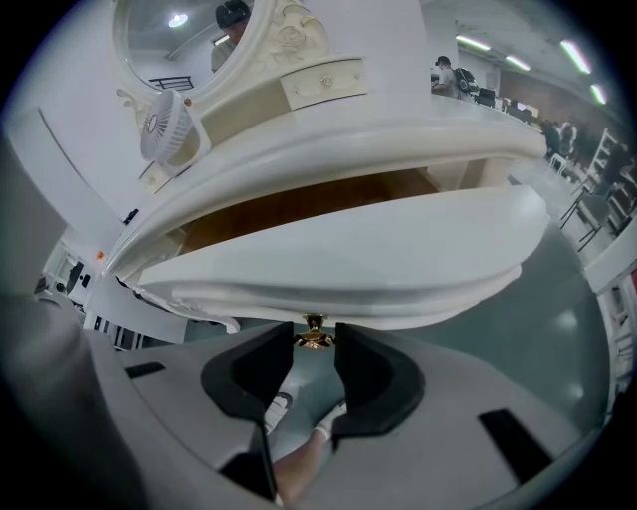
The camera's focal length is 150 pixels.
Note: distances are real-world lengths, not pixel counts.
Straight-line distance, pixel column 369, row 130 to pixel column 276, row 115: 13.4 inches.
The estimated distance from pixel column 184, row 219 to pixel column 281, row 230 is 4.5 inches.
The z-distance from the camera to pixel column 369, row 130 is 2.8 inches.
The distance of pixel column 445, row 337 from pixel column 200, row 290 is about 34.1 inches.
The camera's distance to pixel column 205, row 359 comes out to 1.8 inches.
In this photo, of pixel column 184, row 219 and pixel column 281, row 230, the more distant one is pixel column 184, row 219.
